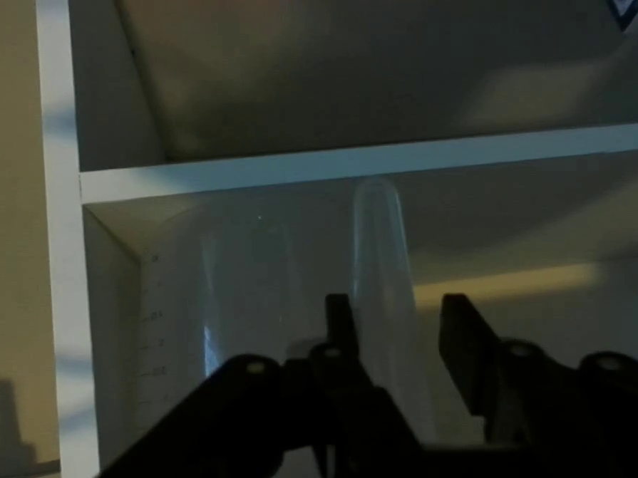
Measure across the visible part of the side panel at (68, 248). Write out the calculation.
True size ≈ 1.3 cm
Edge pixels: (49, 250), (84, 248)
Size in pixels = √((84 − 49)² + (250 − 248)²) = 35 px
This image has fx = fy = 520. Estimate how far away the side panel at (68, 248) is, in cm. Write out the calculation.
Distance from the camera = focal length × true size / size in pixels = 520 × 1.3 / 35 = 19.3 cm
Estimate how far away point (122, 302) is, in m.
0.239
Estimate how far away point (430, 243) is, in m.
0.386
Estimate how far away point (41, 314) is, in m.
0.578
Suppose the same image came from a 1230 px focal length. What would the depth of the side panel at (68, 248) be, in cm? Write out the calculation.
Distance from the camera = focal length × true size / size in pixels = 1230 × 1.3 / 35 = 45.7 cm
